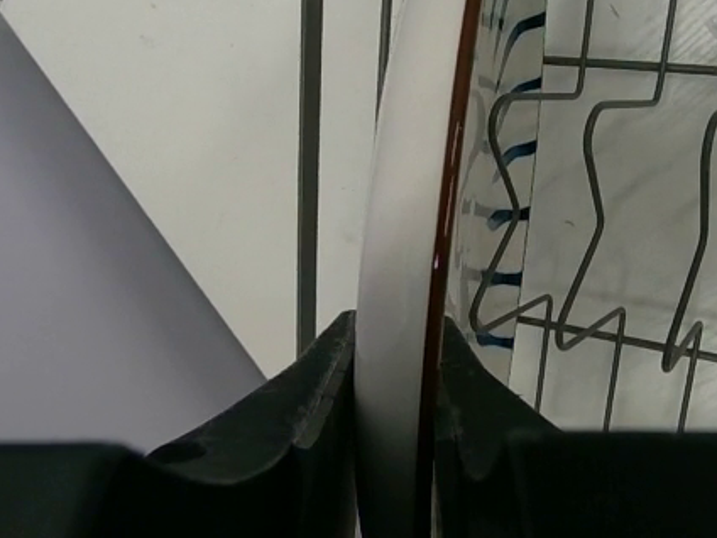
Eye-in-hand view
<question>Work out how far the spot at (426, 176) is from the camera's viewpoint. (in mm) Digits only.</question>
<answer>94</answer>
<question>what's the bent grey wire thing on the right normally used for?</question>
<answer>holding dishes upright</answer>
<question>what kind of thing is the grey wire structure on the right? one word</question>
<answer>rack</answer>
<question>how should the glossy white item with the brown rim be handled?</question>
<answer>grip it firmly but gently, don't knock it</answer>
